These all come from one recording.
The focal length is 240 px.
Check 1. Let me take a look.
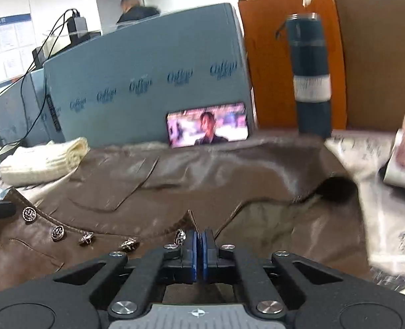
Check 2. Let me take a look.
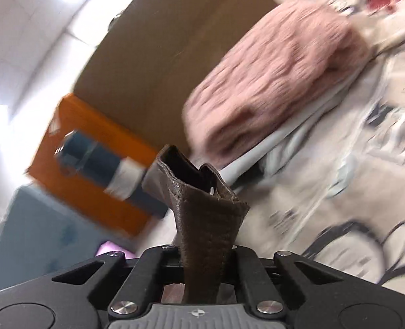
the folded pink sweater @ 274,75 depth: 8.3 inches.
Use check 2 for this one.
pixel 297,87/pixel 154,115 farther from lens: Pixel 154,115.
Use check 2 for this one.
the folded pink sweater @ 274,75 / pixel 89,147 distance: 12.1 inches.
